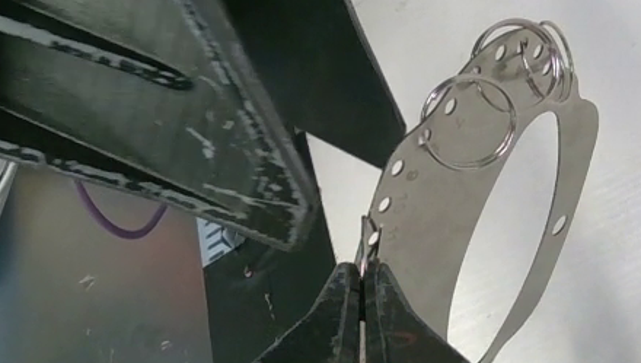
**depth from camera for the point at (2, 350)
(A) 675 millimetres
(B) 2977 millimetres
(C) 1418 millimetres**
A

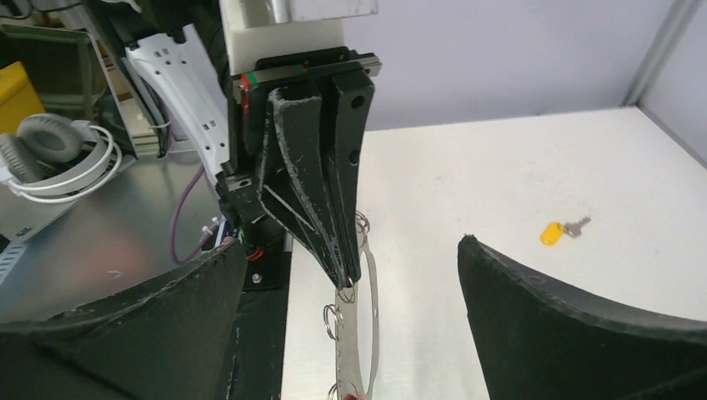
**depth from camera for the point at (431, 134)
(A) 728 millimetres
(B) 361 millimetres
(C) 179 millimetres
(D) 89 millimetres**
A

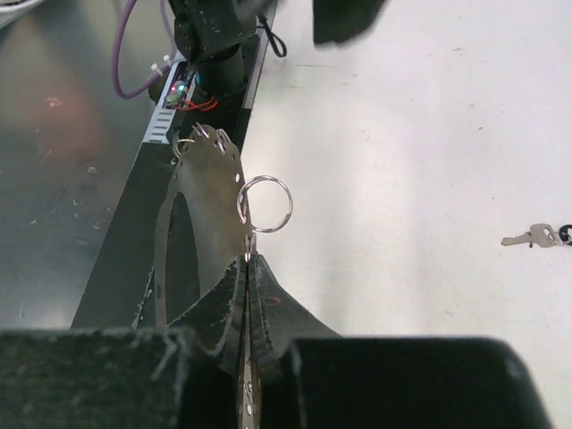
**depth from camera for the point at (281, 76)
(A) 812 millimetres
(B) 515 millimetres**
B

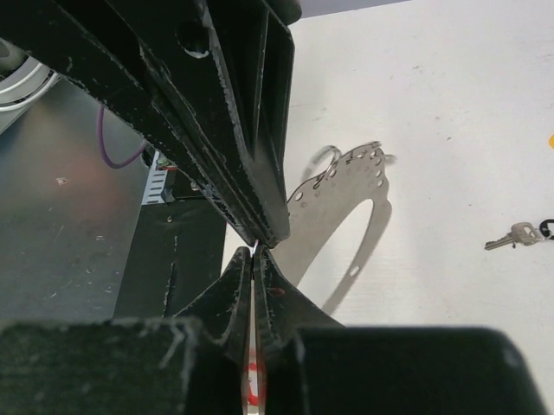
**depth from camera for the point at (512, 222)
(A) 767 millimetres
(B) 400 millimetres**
B

